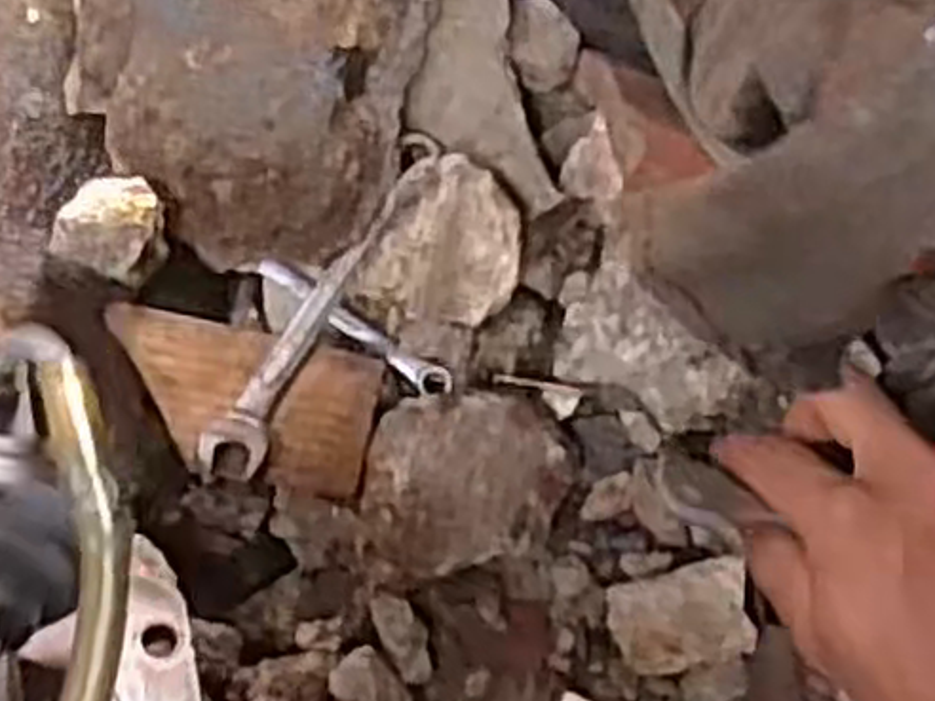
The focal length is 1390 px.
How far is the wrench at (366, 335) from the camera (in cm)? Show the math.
Opposite edges: (260, 261), (448, 394)
True size across the view: about 8.3 cm
Size in pixels = sqrt((448 - 260)^2 + (394 - 261)^2) = 230 px
Depth = focal length * true size / size in pixels = 1390 * 8.3 / 230 = 50.2 cm
